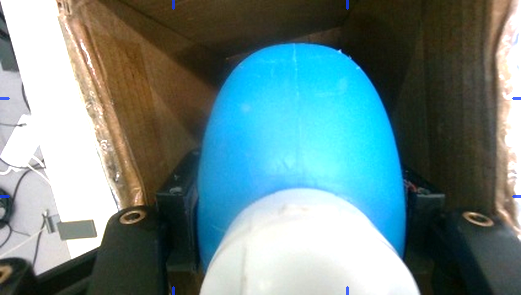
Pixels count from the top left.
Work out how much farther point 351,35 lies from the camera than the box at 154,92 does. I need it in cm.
7.4
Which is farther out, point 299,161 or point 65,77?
point 65,77
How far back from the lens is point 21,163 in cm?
104.5
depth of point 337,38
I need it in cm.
19.9
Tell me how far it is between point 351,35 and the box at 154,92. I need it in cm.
13.1
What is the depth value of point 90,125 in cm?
6.8
